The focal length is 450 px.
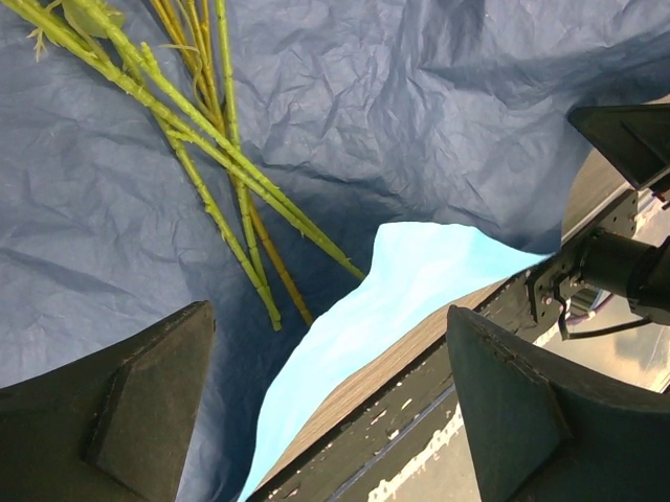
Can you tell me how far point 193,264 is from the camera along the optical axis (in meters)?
0.26

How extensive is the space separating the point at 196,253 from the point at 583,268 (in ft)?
1.44

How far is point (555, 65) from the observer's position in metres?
0.30

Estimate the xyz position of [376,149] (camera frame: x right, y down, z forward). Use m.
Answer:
(0.028, -0.069, 0.306)

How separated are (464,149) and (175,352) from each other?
293mm

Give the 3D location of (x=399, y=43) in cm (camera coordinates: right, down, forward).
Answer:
(3.9, -12.7, 27.5)

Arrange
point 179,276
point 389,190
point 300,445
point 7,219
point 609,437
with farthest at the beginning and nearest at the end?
point 300,445, point 389,190, point 179,276, point 7,219, point 609,437

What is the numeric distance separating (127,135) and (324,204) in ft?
0.41

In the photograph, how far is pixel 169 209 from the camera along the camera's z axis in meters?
0.24

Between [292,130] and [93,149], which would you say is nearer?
[93,149]

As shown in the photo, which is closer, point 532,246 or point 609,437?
point 609,437

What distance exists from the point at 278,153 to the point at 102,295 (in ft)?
0.40

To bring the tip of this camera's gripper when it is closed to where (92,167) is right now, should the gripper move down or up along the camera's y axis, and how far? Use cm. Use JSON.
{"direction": "up", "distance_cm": 5.8}

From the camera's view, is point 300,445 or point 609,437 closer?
point 609,437

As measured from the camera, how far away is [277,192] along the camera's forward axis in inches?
10.36

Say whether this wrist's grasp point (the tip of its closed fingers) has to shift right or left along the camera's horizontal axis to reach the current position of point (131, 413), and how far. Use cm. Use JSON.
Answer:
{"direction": "left", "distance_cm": 3.8}

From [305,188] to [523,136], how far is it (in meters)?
0.19

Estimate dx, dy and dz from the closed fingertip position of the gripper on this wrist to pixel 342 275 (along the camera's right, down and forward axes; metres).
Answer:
(0.008, -0.001, 0.175)

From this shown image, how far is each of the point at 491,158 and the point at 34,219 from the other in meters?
0.32

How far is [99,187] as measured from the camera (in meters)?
0.22

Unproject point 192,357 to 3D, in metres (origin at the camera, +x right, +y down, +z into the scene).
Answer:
(-0.040, 0.030, 0.125)

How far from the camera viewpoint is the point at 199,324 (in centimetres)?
13.2

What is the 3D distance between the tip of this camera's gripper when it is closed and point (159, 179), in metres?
0.13

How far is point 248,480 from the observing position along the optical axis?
30.6 cm

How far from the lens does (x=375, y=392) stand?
405 mm

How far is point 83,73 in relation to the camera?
20.0cm

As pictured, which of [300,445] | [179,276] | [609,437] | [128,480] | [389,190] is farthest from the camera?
[300,445]
